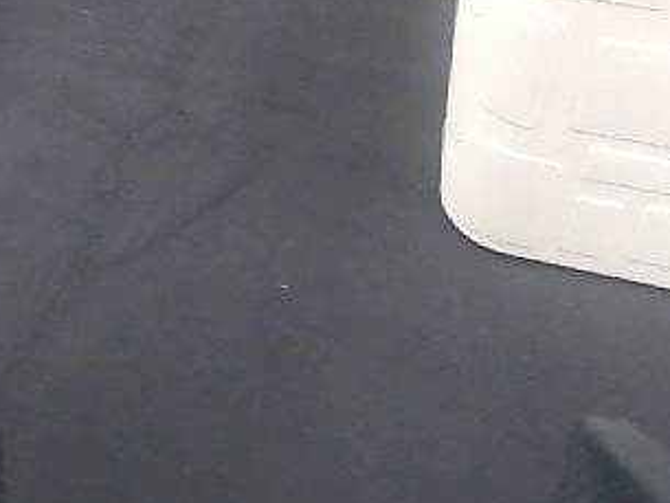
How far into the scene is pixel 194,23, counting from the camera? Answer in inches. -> ~21.3 inches
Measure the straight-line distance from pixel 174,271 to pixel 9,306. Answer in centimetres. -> ~6.7 centimetres
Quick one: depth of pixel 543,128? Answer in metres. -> ~0.394 metres
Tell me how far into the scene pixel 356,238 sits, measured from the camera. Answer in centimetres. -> ~46.4 centimetres
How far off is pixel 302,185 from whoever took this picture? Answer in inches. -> ~18.9 inches
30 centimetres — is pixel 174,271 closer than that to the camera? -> no
